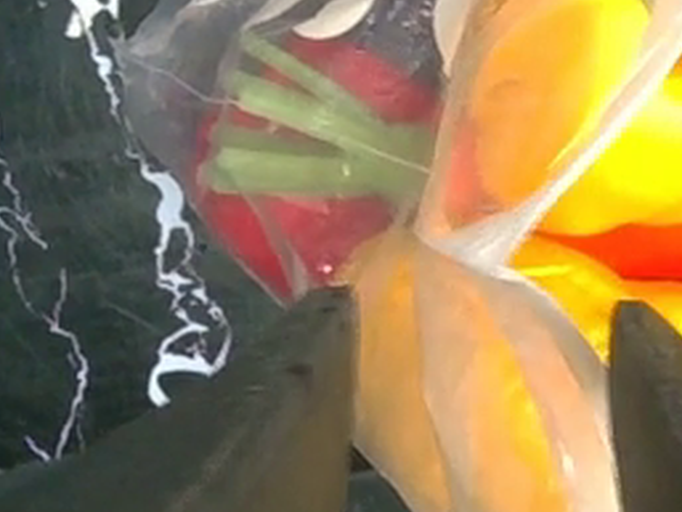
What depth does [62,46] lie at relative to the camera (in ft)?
1.107

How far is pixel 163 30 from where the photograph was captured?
0.339 metres

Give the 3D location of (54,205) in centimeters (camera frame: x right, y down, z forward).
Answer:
(-8.3, -1.6, 35.4)

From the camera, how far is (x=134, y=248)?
364mm

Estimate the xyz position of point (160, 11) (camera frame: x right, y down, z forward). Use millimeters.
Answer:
(-51, -71, 338)

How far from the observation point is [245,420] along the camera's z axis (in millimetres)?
103

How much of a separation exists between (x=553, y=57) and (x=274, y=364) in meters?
0.076

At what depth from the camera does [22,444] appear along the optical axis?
38.2 cm

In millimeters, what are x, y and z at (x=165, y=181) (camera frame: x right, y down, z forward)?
(-51, -23, 357)

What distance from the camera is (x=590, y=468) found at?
15.7cm

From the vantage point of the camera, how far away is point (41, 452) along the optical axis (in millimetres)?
385

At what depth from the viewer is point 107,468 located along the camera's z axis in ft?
0.307

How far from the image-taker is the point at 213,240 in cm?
36.7
